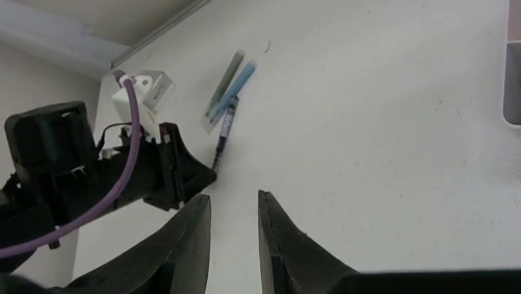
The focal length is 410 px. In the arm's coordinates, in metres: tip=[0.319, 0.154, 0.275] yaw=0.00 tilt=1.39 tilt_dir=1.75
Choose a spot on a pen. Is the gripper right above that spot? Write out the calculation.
Pen: at (231, 111)
Going straight down, the gripper lands at: (477, 270)
Offset right in the picture ≈ -0.256 m
Offset up in the picture ≈ 0.239 m
Picture right, in the arm's axes = (cos(yaw), sin(yaw)) = (cos(0.00), sin(0.00)) = (1.000, 0.000)
Picture up, in the arm's axes = (-sin(yaw), cos(yaw)) = (0.000, 1.000)
Move = offset right × picture right + offset up × picture up = -0.256 × (1.000, 0.000) + 0.239 × (0.000, 1.000) = (-0.256, 0.239) m
New position = tip + move = (0.319, 0.154) + (-0.256, 0.239) = (0.063, 0.393) m
Length of the move = √((-0.256)² + 0.239²) = 0.350 m
Lined up (within 0.02 m)? 0.350 ≥ 0.02, so no
